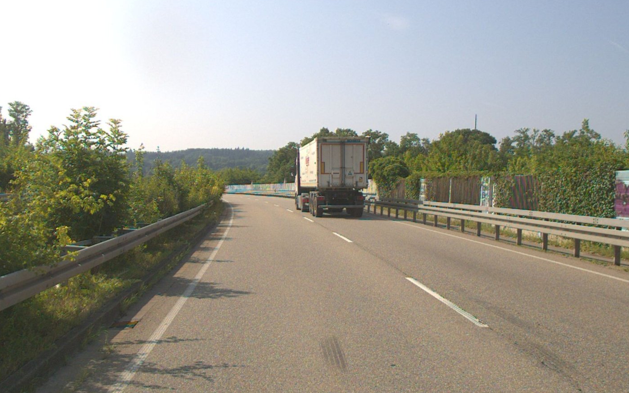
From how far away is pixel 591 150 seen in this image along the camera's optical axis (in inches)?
1090

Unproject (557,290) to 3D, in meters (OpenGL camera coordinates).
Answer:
(3.67, -1.35, -11.08)

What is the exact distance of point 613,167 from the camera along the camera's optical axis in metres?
21.9

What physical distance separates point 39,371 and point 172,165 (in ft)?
68.5

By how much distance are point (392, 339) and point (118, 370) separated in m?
2.86

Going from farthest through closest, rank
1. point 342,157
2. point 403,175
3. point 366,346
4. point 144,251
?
point 403,175, point 342,157, point 144,251, point 366,346

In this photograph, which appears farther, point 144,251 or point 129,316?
point 144,251

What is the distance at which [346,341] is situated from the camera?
24.2 feet

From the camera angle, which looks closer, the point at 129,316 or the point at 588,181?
the point at 129,316

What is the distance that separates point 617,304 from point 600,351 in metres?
3.00

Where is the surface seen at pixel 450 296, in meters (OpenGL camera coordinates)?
(1.93, -1.35, -10.33)

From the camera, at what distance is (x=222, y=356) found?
21.9 feet

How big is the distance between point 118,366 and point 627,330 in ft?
17.8

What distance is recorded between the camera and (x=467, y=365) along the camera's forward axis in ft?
21.2

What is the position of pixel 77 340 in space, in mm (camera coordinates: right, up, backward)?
(-2227, -1289, -6749)

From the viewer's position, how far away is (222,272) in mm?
13019

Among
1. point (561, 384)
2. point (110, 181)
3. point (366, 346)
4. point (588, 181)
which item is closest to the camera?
point (561, 384)

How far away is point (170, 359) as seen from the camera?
6.55 metres

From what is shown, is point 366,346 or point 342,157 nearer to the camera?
point 366,346

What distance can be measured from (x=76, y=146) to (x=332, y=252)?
6.90m

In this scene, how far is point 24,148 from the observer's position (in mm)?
52932

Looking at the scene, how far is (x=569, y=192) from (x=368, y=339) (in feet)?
61.8

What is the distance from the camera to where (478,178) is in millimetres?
34517
